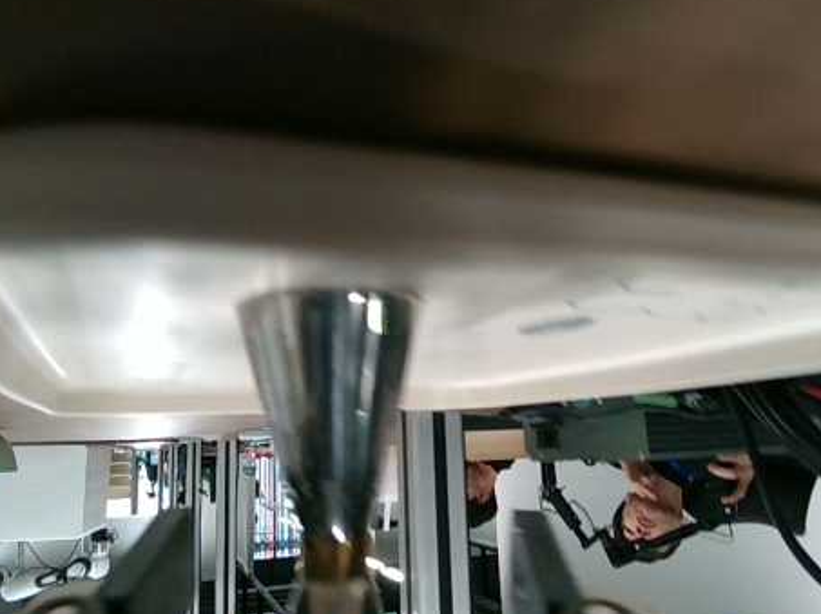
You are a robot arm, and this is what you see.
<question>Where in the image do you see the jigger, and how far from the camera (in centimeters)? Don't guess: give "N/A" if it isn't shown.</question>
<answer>x=327, y=383, 14 cm</answer>
